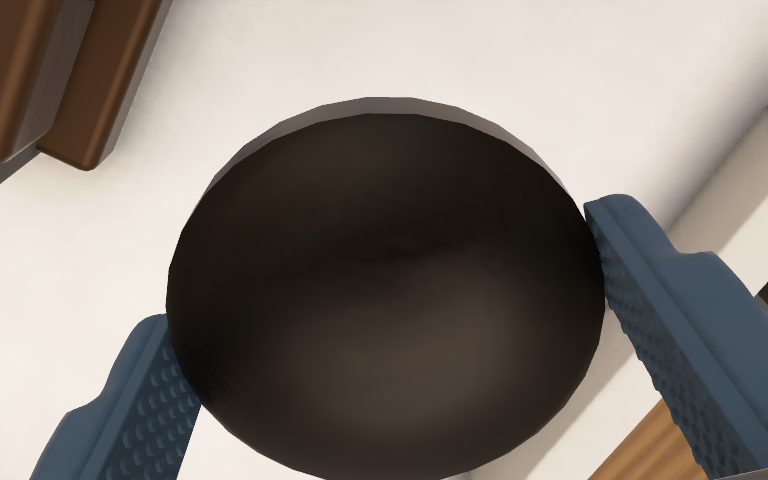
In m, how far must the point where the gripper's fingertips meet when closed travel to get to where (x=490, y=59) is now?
0.190

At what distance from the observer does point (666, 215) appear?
348 mm

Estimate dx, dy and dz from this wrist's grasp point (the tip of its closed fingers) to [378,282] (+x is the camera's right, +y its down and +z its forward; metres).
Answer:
(-0.001, -0.004, -0.024)

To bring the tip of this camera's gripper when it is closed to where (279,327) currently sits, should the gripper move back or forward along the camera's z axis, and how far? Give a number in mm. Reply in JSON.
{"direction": "back", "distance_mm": 19}

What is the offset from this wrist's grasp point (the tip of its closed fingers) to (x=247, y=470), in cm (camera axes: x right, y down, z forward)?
(-8.2, 12.7, 26.7)

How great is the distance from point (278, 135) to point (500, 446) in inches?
3.23

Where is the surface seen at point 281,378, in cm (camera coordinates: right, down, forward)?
(-2.1, 2.8, 14.1)

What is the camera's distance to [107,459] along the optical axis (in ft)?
0.376

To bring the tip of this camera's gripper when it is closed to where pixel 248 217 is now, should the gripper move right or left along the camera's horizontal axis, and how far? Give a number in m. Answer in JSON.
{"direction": "left", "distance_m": 0.025}

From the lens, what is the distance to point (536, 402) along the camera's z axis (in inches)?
5.78

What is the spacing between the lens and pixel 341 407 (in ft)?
0.470

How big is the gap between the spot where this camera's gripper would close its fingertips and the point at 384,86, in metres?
0.183

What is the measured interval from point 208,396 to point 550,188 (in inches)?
3.19

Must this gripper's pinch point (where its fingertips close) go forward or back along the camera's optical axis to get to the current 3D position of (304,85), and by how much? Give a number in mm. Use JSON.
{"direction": "forward", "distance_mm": 163}

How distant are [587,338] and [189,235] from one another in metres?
0.081

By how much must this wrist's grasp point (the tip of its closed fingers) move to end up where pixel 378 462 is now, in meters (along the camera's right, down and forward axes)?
(-0.001, 0.037, -0.001)

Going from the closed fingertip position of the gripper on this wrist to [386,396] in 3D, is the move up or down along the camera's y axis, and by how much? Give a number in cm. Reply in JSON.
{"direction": "down", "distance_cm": 2.0}

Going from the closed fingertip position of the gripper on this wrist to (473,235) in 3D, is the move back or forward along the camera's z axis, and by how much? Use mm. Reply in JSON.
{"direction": "back", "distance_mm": 26}

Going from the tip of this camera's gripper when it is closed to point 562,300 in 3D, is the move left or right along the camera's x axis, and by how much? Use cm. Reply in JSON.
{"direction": "right", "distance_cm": 3.4}

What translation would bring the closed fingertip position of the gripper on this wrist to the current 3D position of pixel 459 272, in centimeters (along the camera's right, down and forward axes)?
(1.4, -0.6, -2.4)
